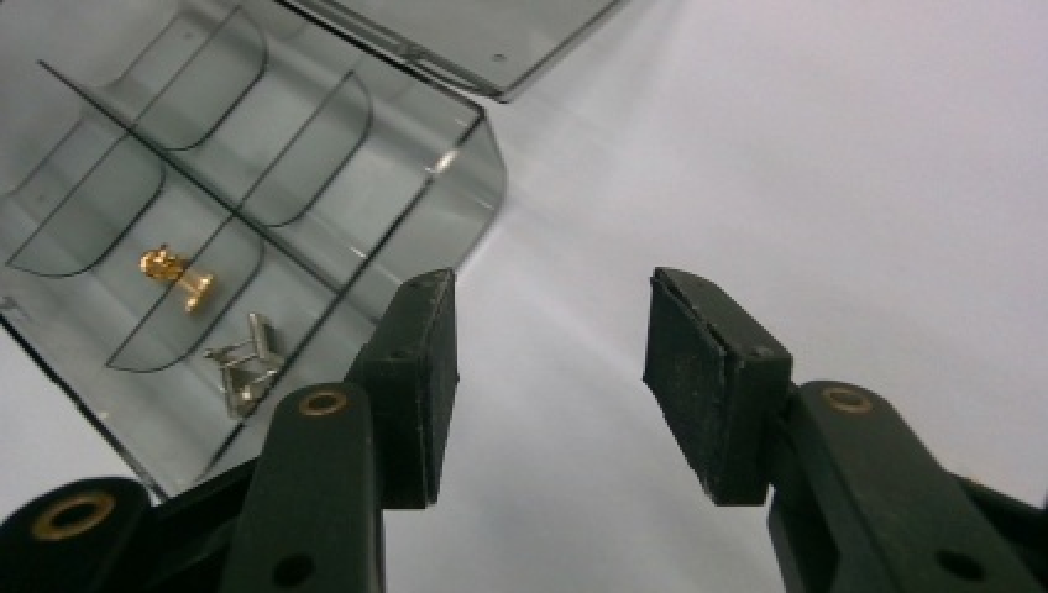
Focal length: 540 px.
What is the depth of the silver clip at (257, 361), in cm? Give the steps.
Actual size: about 2.0 cm
Edge pixels: (223, 376), (276, 353)
Apparent size = sqrt((276 - 223)^2 + (376 - 353)^2) = 58 px
Distance from the camera = focal length * actual size / apparent size = 540 * 2.0 / 58 = 18.6 cm
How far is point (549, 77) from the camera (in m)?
0.191
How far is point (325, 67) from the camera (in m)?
0.206
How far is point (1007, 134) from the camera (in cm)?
15.5
